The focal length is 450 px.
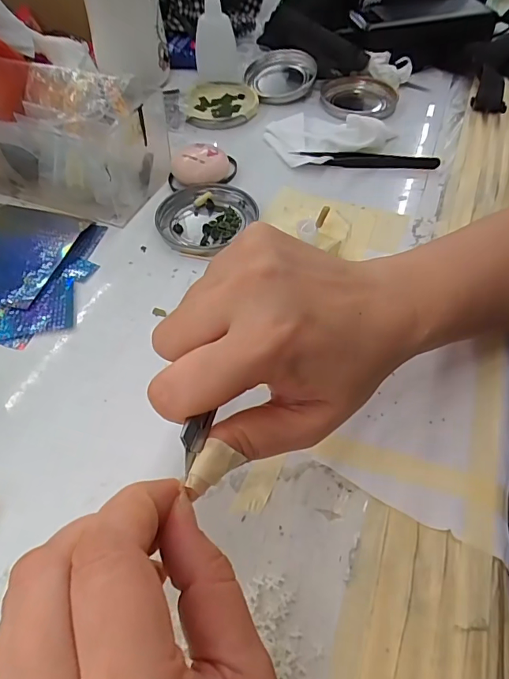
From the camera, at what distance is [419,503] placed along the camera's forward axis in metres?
0.223

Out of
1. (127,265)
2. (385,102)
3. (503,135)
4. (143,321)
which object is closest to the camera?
(143,321)

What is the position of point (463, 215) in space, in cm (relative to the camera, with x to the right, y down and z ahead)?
(16.8, -9.9, 36.3)

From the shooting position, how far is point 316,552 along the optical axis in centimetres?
21.3

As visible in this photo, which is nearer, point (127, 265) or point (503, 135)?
point (127, 265)

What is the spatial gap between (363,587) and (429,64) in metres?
0.544

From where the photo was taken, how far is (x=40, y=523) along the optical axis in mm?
222

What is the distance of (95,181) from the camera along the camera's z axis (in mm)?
331

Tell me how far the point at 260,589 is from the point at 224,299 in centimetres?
13.5

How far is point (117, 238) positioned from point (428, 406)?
0.258m

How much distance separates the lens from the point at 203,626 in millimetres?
127

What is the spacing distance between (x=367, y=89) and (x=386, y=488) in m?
0.444

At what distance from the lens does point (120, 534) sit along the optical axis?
0.372ft

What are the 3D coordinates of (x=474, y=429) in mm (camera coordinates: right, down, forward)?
(124, 51, 252)

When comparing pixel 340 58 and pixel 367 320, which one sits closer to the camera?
pixel 367 320

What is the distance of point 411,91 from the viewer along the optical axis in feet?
1.630

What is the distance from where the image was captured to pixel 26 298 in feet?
1.022

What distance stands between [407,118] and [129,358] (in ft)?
1.210

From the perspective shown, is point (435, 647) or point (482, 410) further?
point (482, 410)

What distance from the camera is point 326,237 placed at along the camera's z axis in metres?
0.299

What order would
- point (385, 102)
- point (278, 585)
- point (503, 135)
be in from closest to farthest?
point (278, 585) < point (503, 135) < point (385, 102)

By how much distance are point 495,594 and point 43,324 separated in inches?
11.66

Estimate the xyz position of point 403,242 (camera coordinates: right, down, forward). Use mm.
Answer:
(115, -74, 347)
